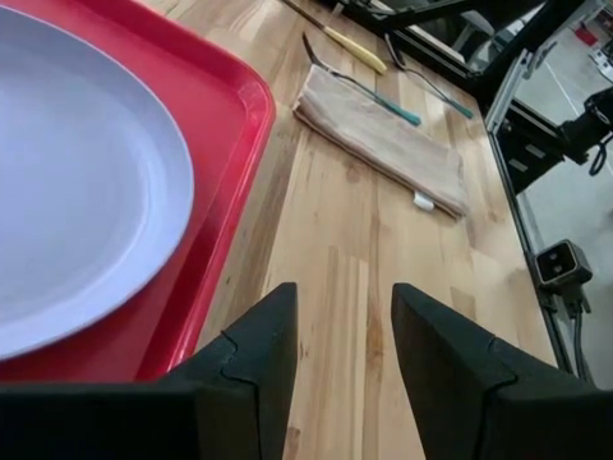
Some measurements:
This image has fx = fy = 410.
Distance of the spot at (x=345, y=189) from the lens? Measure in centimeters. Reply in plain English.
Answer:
The spot at (x=345, y=189) sits 41.2 centimeters from the camera.
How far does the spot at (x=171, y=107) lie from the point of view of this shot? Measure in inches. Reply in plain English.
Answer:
Looking through the camera, the spot at (x=171, y=107) is about 14.3 inches away.
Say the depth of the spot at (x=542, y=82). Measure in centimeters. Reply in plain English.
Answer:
The spot at (x=542, y=82) appears at a camera distance of 318.0 centimeters.
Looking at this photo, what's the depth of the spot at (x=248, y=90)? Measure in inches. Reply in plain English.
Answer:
In this image, the depth of the spot at (x=248, y=90) is roughly 16.2 inches.
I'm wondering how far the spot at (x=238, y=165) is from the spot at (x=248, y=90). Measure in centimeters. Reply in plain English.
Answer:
Measured in 3D, the distance from the spot at (x=248, y=90) to the spot at (x=238, y=165) is 10.9 centimeters.
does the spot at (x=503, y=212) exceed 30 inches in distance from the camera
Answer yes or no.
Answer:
No
